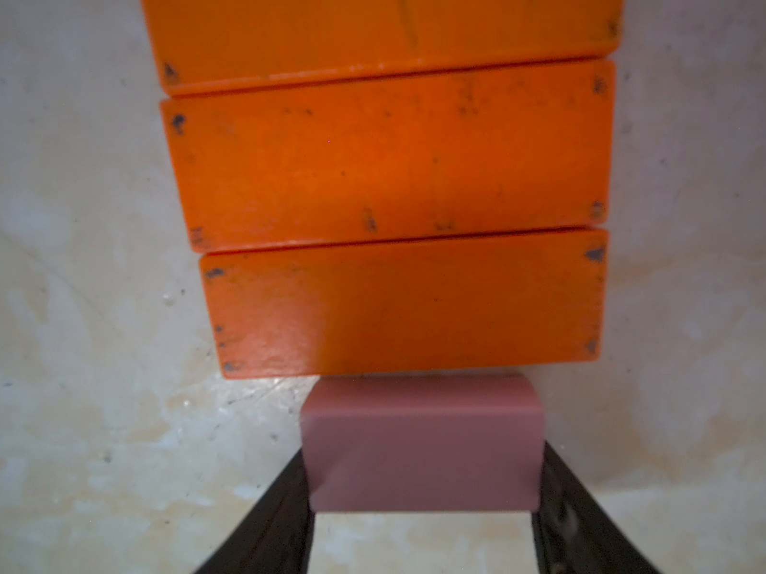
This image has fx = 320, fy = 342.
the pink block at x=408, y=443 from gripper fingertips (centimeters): 2.1
